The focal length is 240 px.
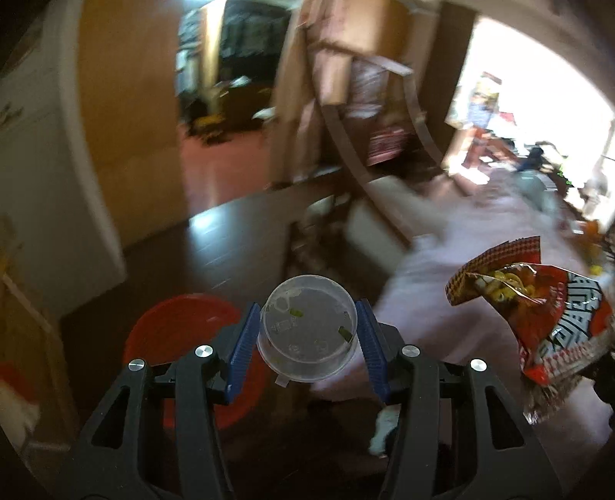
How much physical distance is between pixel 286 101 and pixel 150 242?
4.162 feet

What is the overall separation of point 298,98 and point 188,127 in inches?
87.65

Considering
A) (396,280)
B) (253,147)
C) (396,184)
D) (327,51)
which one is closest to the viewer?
(396,280)

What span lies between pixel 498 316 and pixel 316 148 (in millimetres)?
1838

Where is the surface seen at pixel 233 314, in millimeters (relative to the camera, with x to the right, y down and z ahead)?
(-110, 100, 324)

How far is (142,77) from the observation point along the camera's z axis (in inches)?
26.70

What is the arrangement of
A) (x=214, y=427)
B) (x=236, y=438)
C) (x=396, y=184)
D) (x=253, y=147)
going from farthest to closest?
(x=253, y=147) > (x=396, y=184) > (x=236, y=438) > (x=214, y=427)

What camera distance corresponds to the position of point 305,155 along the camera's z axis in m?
1.749

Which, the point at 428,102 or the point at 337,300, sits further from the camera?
the point at 428,102

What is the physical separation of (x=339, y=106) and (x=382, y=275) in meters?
0.489

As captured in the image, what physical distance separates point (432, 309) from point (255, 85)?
3.351 meters

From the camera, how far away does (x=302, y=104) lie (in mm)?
1444

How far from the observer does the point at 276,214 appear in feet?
4.937

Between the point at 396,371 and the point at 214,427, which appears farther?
the point at 396,371

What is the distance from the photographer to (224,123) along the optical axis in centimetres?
267.7

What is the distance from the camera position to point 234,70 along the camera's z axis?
103.43 inches

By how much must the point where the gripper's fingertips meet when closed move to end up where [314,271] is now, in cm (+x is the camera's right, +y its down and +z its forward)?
(2.0, 4.6, 61.2)

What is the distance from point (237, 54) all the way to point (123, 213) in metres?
2.974

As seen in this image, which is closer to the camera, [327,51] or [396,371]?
[396,371]

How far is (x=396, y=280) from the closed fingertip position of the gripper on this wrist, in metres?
0.168

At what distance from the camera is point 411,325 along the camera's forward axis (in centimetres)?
19.6

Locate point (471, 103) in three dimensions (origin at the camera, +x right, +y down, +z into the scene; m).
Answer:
(2.353, -2.049, 2.330)

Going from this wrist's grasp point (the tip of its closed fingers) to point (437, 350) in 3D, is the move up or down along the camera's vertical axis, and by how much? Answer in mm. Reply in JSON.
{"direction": "down", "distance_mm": 57}

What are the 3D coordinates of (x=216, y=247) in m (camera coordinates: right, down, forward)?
(-0.499, 0.006, 1.220)

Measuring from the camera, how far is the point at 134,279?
3.078 feet

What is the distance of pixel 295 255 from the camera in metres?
0.788

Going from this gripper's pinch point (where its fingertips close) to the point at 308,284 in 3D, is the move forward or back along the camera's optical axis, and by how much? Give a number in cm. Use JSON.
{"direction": "back", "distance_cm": 1.9}
